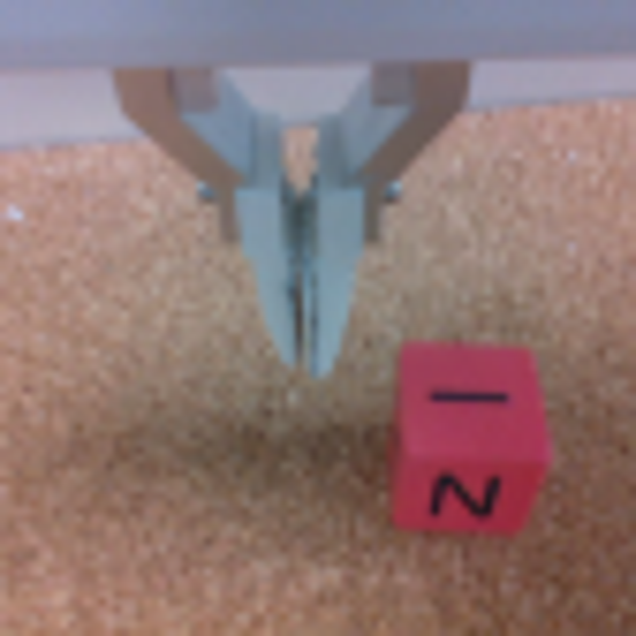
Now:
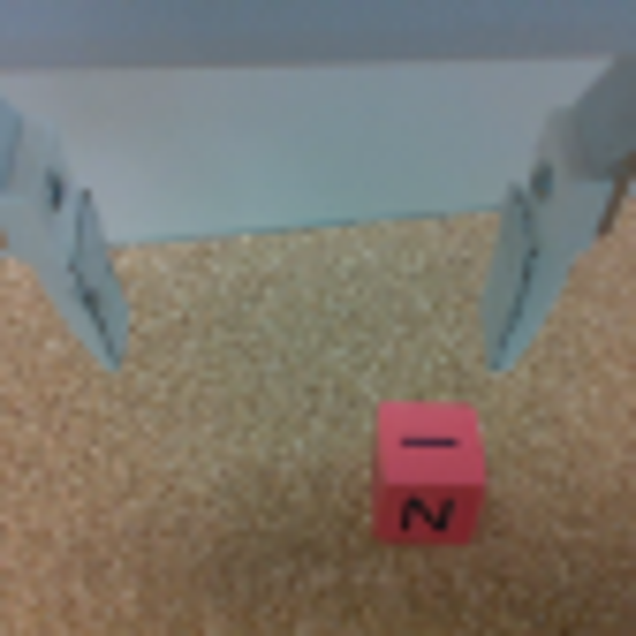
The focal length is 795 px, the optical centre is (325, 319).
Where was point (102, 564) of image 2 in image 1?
[24, 555]
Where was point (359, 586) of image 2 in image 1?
[370, 591]
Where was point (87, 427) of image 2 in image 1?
[19, 372]
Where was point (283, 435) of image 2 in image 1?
[276, 385]
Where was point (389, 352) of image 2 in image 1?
[416, 279]
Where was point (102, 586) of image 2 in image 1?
[21, 587]
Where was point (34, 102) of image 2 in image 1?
out of view
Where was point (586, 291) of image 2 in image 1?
out of view
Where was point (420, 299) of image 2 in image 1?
[455, 213]
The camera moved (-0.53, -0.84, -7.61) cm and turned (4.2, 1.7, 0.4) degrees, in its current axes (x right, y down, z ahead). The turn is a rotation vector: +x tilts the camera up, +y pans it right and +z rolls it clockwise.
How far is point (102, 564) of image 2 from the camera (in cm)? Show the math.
Match in image 1: (24, 555)
Lens distortion: small
Without the rotation = (24, 555) rotated by (-4.2, -1.7, -0.4) degrees = (-9, 626)
Disparity in x = -9 - 102 = -111 px
Pixels from centre = -9 - 325 = -334 px
Depth = (focal length * move right - pixels from centre * move ahead) / disparity = (795 * (-0.53) - (-334) * (-7.61)) / (-111) = (-421.35 - 2541.74) / (-111) = -2963.09 / (-111) = 26.7 cm
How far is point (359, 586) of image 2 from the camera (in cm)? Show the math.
Match in image 1: (370, 591)
Lens distortion: small
Without the rotation = (370, 591) rotated by (-4.2, -1.7, -0.4) degrees = (349, 657)
Disparity in y = 657 - 586 = 71 px
Pixels from centre = 657 - 319 = 338 px
Depth = (focal length * move down - pixels from centre * move ahead) / disparity = (795 * (-0.84) - 338 * (-7.61)) / 71 = (-667.8 - (-2572.18)) / 71 = 1904.38 / 71 = 26.8 cm
